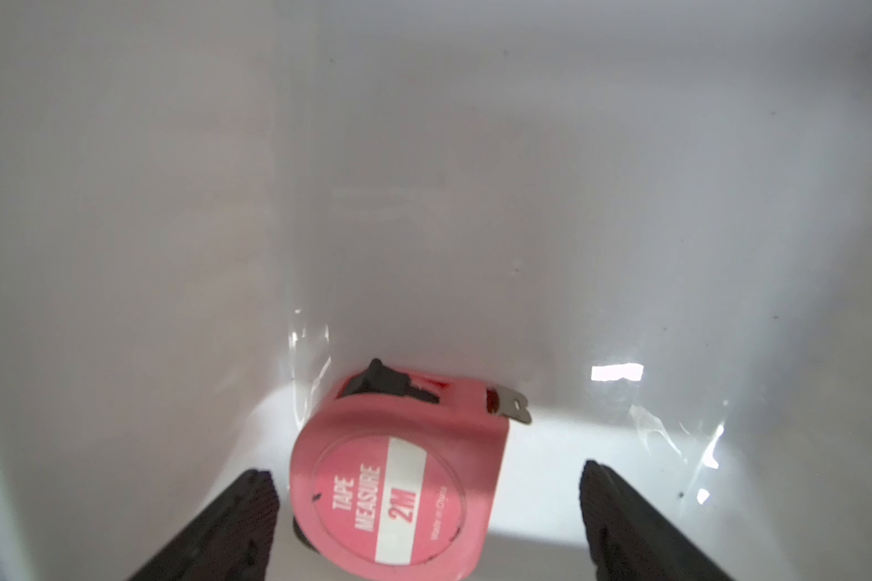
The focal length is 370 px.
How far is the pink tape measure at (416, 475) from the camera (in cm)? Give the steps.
Real size ≈ 5.2 cm
Edges: (300, 432), (492, 504)
Apparent size = sqrt((492 - 300)^2 + (504 - 432)^2) = 205 px
Depth = focal length * real size / apparent size = 370 * 5.2 / 205 = 9.4 cm
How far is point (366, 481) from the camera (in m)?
0.098
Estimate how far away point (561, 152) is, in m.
0.090
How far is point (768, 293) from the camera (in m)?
0.093
